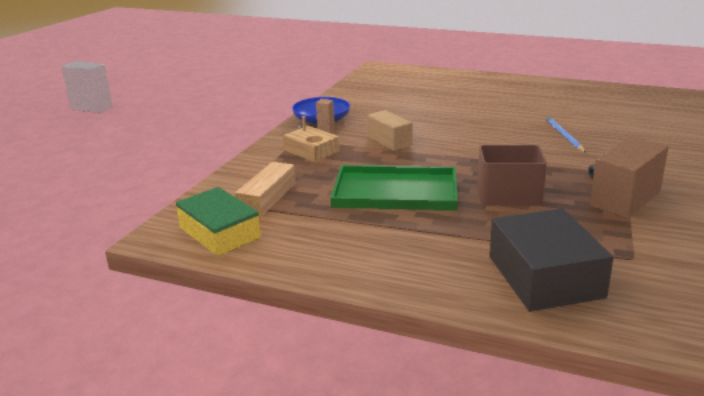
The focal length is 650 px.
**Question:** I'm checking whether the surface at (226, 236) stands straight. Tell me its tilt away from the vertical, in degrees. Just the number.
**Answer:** 1

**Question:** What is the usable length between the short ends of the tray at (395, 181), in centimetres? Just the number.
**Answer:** 14.9

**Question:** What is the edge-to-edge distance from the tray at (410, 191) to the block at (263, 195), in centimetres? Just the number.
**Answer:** 5.7

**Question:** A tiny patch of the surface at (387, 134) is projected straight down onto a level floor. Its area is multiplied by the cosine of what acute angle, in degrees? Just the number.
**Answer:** 89

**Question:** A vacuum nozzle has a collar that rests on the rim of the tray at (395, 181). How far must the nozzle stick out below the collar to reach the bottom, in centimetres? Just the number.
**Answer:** 1.0

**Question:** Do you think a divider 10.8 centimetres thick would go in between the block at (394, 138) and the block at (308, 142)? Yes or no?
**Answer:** no

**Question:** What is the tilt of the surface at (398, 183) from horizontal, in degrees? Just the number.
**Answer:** 0

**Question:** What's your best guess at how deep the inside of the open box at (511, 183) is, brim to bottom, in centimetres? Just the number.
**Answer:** 5.6

